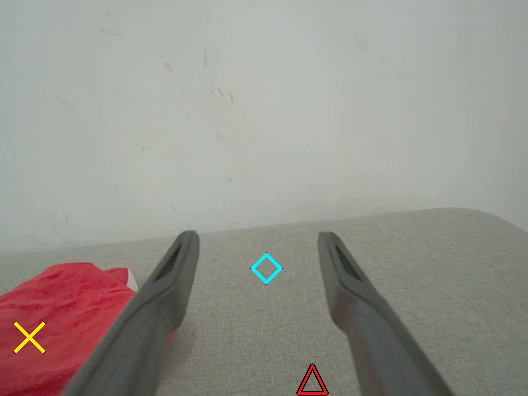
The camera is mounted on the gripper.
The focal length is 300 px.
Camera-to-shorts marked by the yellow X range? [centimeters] 21.3 centimeters
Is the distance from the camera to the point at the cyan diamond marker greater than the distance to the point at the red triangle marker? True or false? True
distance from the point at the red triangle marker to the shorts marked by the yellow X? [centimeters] 21.6 centimeters
